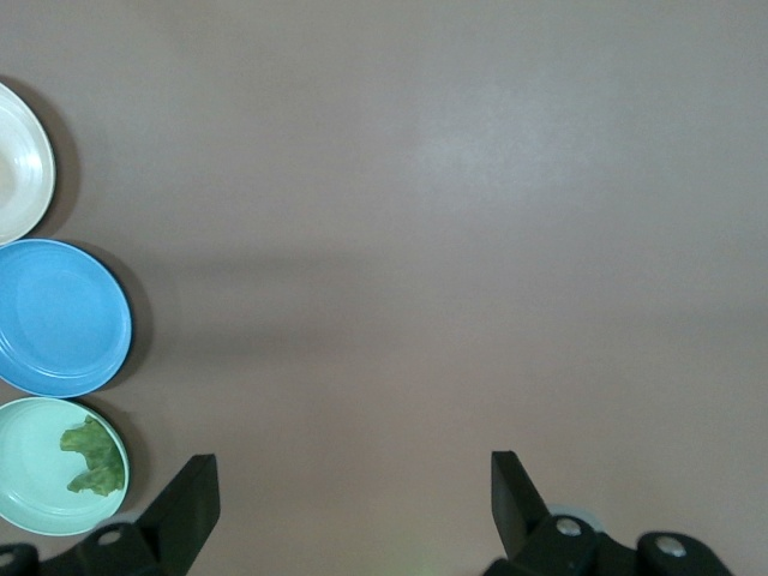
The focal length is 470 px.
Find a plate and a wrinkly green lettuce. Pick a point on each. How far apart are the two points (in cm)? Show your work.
Plate: pixel (65, 315), depth ~ 57.5 cm
Wrinkly green lettuce: pixel (105, 477), depth ~ 59.3 cm
Difference across the image ~ 21.3 cm
Depth difference = 59.3 - 57.5 = 1.8 cm
Straight-line distance = sqrt(difference across the image**2 + depth difference**2) = sqrt(21.3**2 + 1.8**2) = 21.4 cm
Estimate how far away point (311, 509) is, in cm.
63.5
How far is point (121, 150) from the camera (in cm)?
53.6
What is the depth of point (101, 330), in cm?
57.7
